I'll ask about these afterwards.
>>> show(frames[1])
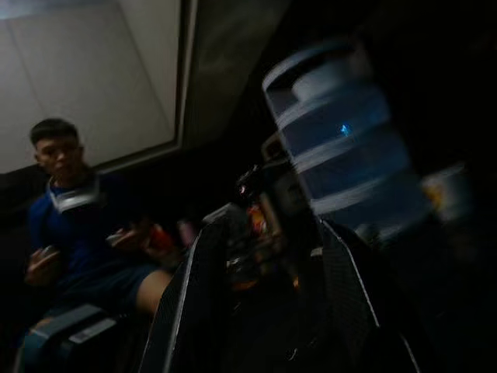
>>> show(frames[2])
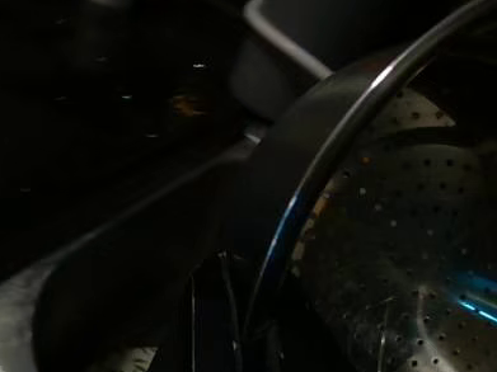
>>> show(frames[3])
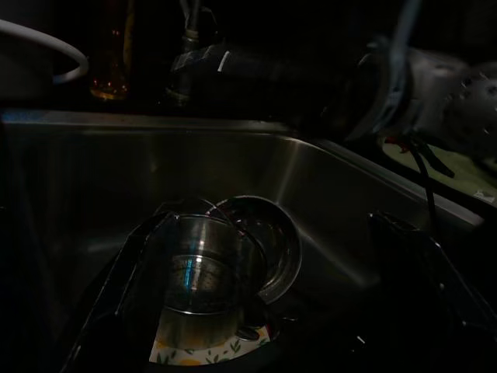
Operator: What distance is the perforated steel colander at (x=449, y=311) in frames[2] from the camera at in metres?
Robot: The camera's distance to the perforated steel colander at (x=449, y=311) in frames[2] comes out to 0.172 m.
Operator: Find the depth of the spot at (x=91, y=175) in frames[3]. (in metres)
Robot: The camera depth at the spot at (x=91, y=175) in frames[3] is 0.422 m.
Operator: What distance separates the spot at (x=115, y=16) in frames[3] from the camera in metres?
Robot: The camera is separated from the spot at (x=115, y=16) in frames[3] by 0.392 m.
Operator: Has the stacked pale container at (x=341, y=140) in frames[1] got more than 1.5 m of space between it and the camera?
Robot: no
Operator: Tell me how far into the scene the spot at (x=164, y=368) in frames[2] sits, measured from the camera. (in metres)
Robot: The depth of the spot at (x=164, y=368) in frames[2] is 0.074 m.
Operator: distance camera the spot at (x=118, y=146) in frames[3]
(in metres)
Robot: From the lens, the spot at (x=118, y=146) in frames[3] is about 0.437 m away.
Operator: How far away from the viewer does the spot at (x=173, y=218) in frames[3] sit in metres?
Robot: The spot at (x=173, y=218) in frames[3] sits 0.105 m from the camera.
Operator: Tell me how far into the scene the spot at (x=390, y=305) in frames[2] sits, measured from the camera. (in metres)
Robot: Looking through the camera, the spot at (x=390, y=305) in frames[2] is about 0.165 m away.
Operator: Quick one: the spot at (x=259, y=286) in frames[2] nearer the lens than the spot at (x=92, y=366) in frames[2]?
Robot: yes
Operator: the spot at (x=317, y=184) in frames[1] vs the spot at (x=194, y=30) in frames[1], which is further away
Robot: Between the spot at (x=317, y=184) in frames[1] and the spot at (x=194, y=30) in frames[1], the object deeper in the scene is the spot at (x=194, y=30) in frames[1].
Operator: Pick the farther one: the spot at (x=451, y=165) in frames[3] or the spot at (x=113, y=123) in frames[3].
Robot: Looking at the spot at (x=451, y=165) in frames[3] and the spot at (x=113, y=123) in frames[3], the one further back is the spot at (x=451, y=165) in frames[3].
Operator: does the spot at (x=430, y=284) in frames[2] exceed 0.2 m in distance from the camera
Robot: no
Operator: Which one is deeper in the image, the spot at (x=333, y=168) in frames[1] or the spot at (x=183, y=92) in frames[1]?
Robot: Between the spot at (x=183, y=92) in frames[1] and the spot at (x=333, y=168) in frames[1], the one lying at greater depth is the spot at (x=183, y=92) in frames[1].
